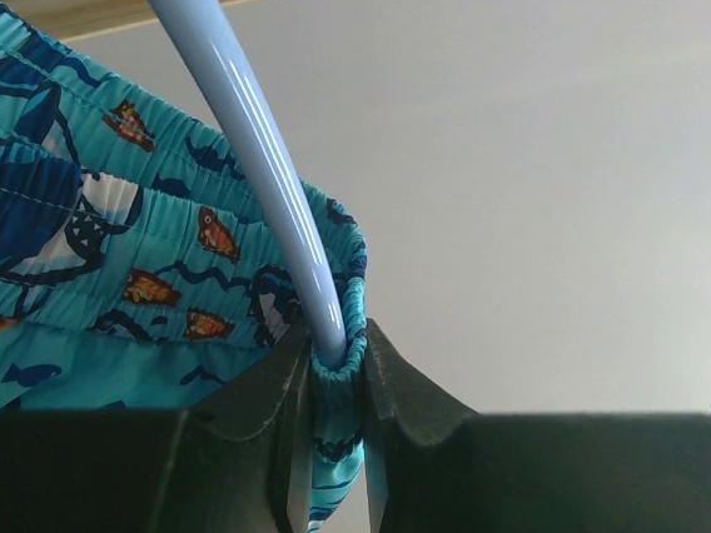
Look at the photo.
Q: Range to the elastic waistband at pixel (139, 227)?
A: Approximately 0.142 meters
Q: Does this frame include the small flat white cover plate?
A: No
